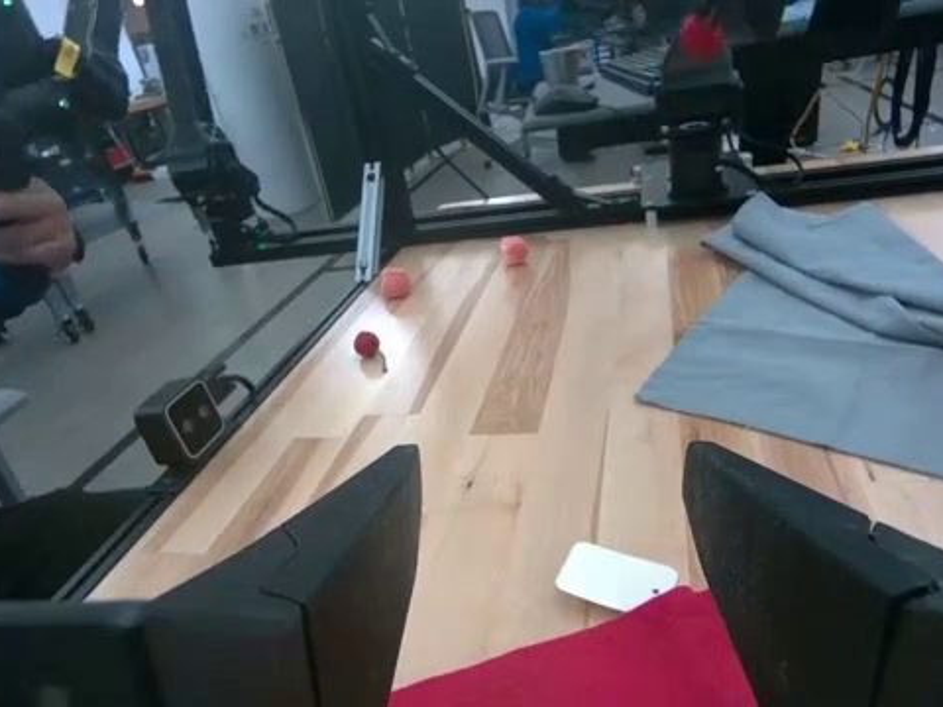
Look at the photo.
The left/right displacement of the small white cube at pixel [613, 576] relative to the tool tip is 1.8 inches to the right.
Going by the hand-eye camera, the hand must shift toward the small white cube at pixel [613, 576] down.
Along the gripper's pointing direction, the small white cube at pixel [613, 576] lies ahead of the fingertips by 5.6 inches.
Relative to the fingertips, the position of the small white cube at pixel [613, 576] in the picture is lower.
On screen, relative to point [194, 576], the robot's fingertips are higher.
